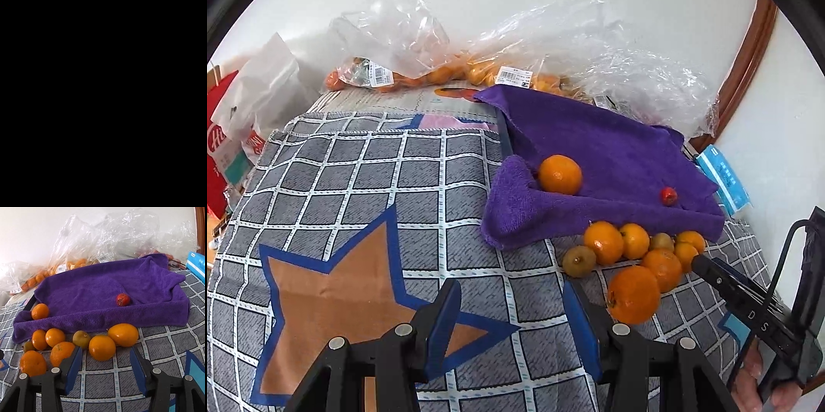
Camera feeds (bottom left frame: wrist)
Operator: What depth does the camera see the purple towel located at (103, 287) at?
Robot: 26.1 centimeters.
Operator: How far does the small red fruit located at (122, 299) lie from the point of view of this shot?
Robot: 19.1 centimeters.
Operator: Where along the depth axis is pixel (105, 243), counting from the camera?
Robot: 31.5 centimeters.
Operator: distance from camera to pixel (134, 303)?
Robot: 19.4 centimeters.
Operator: Report the depth value at pixel (69, 263).
Robot: 36.2 centimeters.
